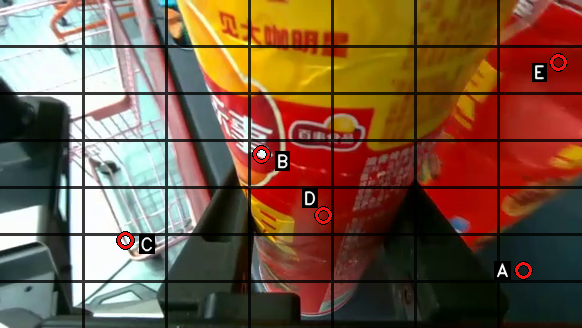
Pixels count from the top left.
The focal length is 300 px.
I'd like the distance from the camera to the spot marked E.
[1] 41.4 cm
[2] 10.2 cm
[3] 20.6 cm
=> 2
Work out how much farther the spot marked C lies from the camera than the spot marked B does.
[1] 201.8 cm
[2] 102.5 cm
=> 2
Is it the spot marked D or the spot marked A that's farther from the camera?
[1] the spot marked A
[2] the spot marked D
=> 1
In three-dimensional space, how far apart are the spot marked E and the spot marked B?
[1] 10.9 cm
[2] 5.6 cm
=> 1
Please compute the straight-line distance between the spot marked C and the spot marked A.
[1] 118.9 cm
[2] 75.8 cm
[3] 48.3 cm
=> 1
